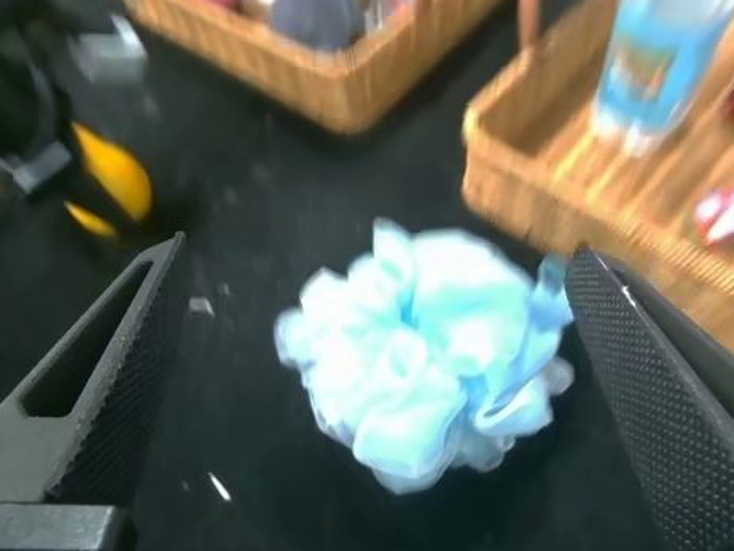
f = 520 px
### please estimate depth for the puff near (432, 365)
24.8 centimeters

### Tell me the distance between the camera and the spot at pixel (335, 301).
27.4 centimeters

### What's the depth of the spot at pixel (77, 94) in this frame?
55.0 centimeters

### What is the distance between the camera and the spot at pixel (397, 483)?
25.1 centimeters

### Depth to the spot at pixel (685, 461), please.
8.5 centimeters

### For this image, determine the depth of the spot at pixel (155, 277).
10.5 centimeters

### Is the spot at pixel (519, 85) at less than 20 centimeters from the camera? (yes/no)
No

